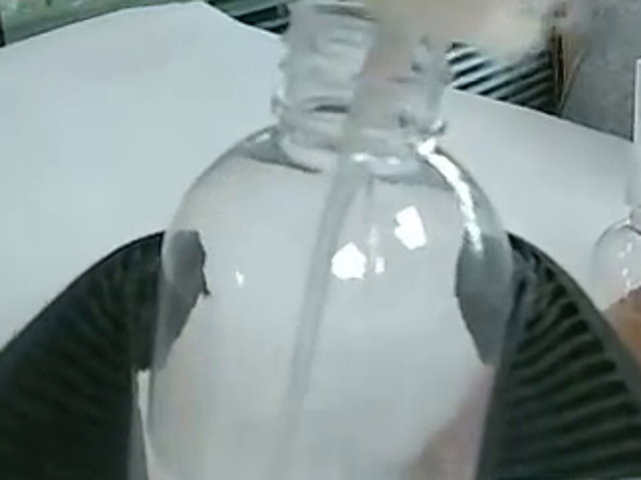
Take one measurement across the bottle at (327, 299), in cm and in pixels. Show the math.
Real size ~ 4.3 cm
Opposite edges: (159, 284), (507, 317)
Apparent size = sqrt((507 - 159)**2 + (317 - 284)**2) = 350 px
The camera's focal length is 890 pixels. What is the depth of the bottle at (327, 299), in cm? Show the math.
Distance from the camera = focal length * real size / apparent size = 890 * 4.3 / 350 = 10.9 cm
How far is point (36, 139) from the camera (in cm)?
55.0
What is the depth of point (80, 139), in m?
0.55
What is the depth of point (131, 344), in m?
0.10
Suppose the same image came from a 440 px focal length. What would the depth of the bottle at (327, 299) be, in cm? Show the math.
Distance from the camera = focal length * real size / apparent size = 440 * 4.3 / 350 = 5.4 cm
